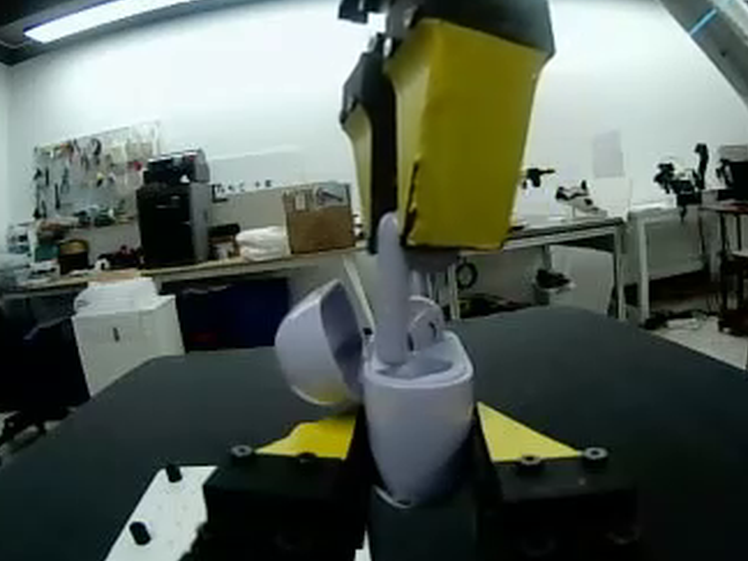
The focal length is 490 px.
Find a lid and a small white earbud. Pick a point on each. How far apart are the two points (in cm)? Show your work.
Lid: pixel (324, 338), depth ~ 10.1 cm
Small white earbud: pixel (391, 289), depth ~ 9.6 cm
Difference in the image plane ~ 1.9 cm
Depth difference = 10.1 - 9.6 = 0.5 cm
Straight-line distance = sqrt(difference in the image plane**2 + depth difference**2) = sqrt(1.9**2 + 0.5**2) = 2.0 cm
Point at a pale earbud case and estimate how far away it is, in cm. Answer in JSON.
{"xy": [416, 425], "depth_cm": 9.3}
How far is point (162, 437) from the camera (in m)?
0.38
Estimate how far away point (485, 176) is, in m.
0.08
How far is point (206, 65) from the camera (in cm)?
297.2
